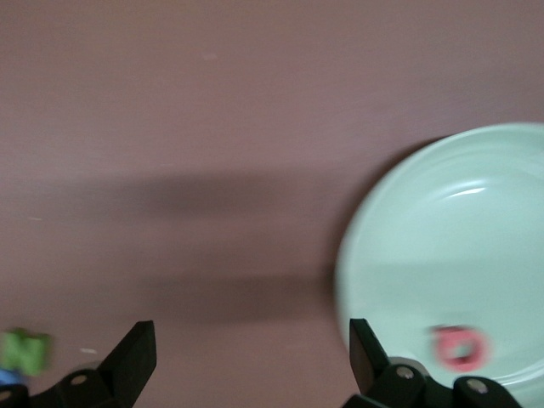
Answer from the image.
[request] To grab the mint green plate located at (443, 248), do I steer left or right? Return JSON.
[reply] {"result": "right"}
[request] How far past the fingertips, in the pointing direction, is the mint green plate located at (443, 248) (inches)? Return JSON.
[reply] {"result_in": 2.5}
